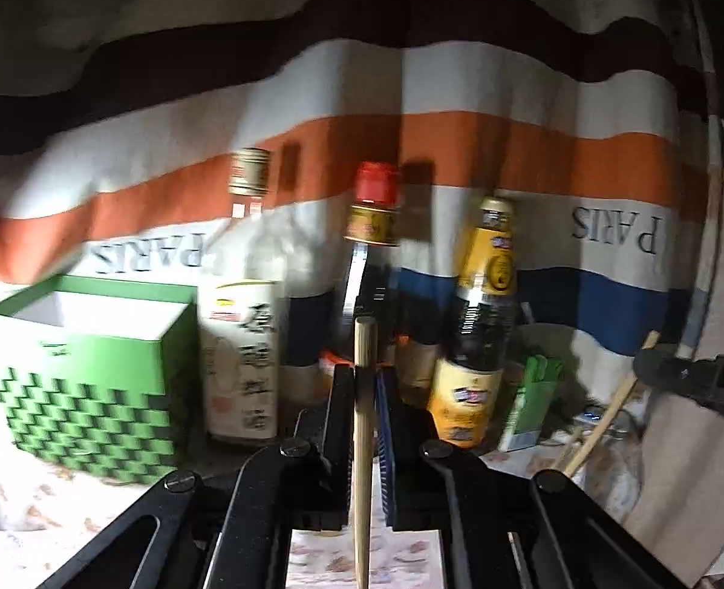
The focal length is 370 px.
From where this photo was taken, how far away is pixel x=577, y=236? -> 34.2 centimetres or so.
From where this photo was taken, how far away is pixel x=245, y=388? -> 27.5 centimetres or so.
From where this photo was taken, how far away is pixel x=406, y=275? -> 33.4 centimetres or so.
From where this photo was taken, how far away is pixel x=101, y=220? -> 26.8 centimetres or so.
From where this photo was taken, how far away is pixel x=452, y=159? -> 28.0 centimetres or so.
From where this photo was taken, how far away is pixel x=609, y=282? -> 29.3 centimetres or so.
